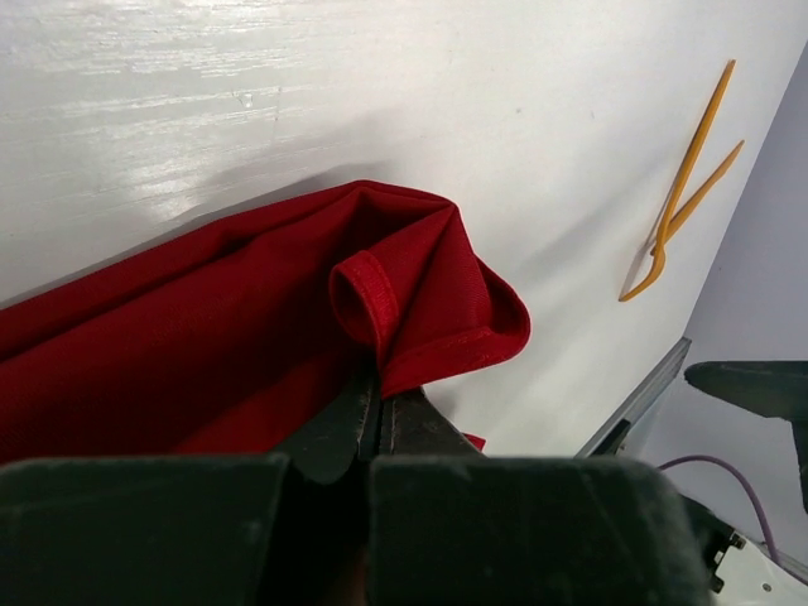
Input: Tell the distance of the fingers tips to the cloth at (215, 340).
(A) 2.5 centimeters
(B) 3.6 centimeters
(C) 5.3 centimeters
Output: C
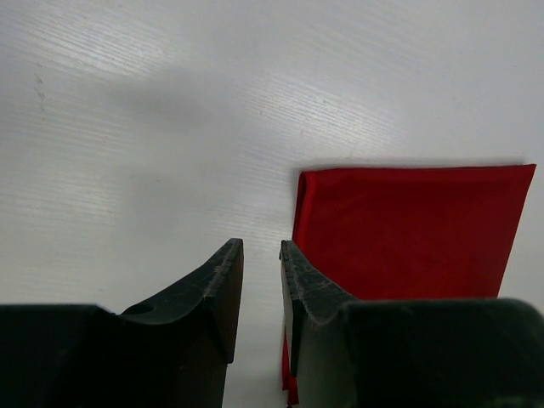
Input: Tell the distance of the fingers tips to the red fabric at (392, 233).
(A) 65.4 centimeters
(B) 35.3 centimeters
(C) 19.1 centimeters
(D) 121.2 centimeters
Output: C
